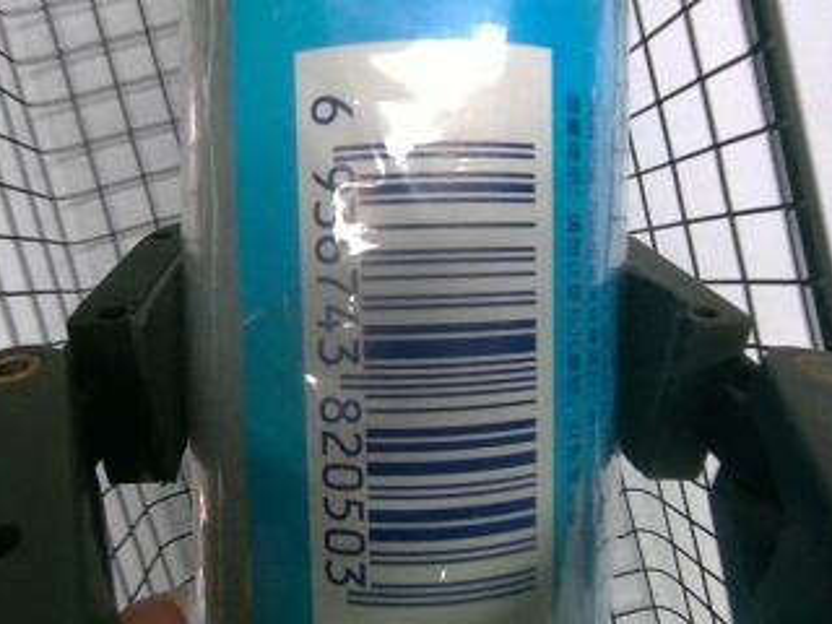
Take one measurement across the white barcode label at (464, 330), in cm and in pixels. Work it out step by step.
True span ≈ 3.1 cm
Opposite edges: (306, 334), (553, 329)
Span in the image = √((553 − 306)² + (334 − 329)²) = 247 px
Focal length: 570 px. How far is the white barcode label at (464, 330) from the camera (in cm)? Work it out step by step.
Depth = focal length × true span ÷ span in the image = 570 × 3.1 ÷ 247 = 7.2 cm
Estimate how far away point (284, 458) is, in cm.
7.0
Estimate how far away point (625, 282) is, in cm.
8.7
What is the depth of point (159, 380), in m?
0.080
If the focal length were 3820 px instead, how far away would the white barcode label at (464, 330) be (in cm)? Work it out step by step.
Depth = focal length × true span ÷ span in the image = 3820 × 3.1 ÷ 247 = 47.9 cm
